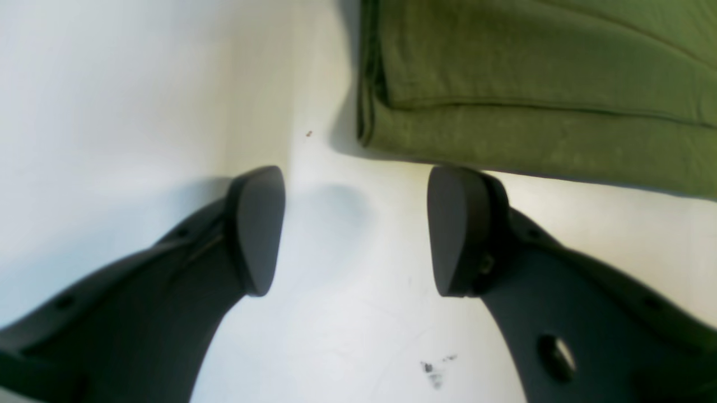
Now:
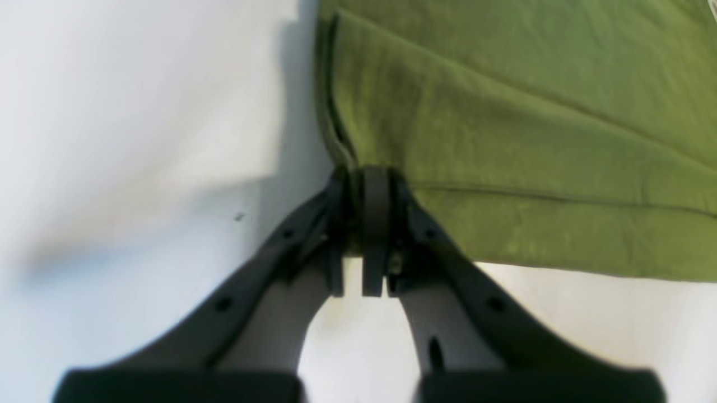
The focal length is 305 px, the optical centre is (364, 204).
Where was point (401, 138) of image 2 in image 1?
[440, 64]
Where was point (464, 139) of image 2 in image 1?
[499, 62]
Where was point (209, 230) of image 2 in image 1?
[294, 144]
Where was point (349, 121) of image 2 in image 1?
[394, 52]
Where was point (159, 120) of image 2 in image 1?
[252, 64]
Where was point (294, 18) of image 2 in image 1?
out of view
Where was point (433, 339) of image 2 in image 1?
on the gripper
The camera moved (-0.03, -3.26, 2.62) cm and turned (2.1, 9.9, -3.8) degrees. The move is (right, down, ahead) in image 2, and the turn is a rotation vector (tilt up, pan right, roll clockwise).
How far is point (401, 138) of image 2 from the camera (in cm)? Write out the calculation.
In image 1: (440, 64)
Lens distortion: small
Corrected for the turn = (440, 64) rotated by (-2.1, -9.9, 3.8) degrees = (393, 85)
Disparity in y = 85 - 138 = -53 px
Pixels from centre = 85 - 204 = -119 px
Depth = (focal length · move down - pixels from centre · move ahead) / disparity = (305 · (-3.26) - (-119) · 2.62) / (-53) = (-994.3 - (-311.78)) / (-53) = -682.52 / (-53) = 12.9 cm
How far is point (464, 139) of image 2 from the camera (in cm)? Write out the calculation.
In image 1: (499, 62)
Lens distortion: small
Corrected for the turn = (499, 62) rotated by (-2.1, -9.9, 3.8) degrees = (446, 90)
Disparity in y = 90 - 139 = -49 px
Pixels from centre = 90 - 204 = -114 px
Depth = (focal length · move down - pixels from centre · move ahead) / disparity = (305 · (-3.26) - (-114) · 2.62) / (-49) = (-994.3 - (-298.68)) / (-49) = -695.62 / (-49) = 14.2 cm
